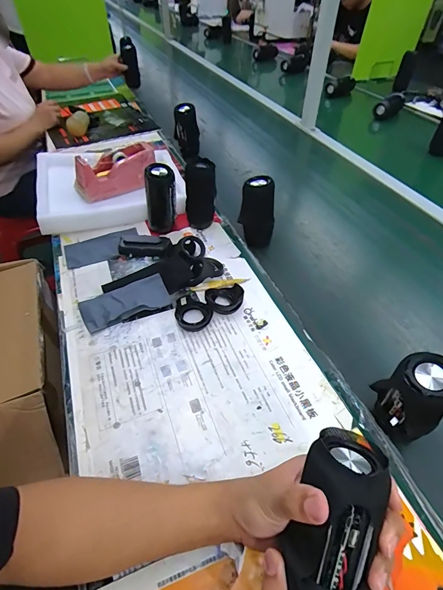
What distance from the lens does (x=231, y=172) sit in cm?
101.5

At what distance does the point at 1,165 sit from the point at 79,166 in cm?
71.3

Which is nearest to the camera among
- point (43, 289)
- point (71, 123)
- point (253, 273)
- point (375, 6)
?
point (253, 273)

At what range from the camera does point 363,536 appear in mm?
251

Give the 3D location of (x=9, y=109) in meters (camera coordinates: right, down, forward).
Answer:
(-0.750, -0.656, 1.164)

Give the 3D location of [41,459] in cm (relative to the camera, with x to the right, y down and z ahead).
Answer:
(-29.6, 27.1, 54.3)

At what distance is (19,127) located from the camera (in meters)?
1.22

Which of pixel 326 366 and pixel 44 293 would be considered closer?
pixel 326 366

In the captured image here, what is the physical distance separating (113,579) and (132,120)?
1387mm

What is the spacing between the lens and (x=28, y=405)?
549 millimetres

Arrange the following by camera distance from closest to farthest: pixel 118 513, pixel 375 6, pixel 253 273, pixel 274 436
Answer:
pixel 118 513 < pixel 274 436 < pixel 253 273 < pixel 375 6

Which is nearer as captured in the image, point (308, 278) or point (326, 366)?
point (326, 366)

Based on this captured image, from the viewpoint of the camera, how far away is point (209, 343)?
0.56m

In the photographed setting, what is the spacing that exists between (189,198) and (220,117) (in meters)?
0.75

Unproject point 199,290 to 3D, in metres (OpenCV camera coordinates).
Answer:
(-0.042, -0.009, 0.641)

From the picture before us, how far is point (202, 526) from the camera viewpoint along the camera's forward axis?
0.32 m

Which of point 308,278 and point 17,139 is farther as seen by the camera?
point 17,139

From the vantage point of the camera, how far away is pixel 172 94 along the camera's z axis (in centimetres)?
214.2

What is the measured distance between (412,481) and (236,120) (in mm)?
1304

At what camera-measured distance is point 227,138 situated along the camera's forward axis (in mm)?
1193

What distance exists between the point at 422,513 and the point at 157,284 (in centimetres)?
51.9

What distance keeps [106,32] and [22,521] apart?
2282 millimetres

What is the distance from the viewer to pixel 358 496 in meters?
0.25
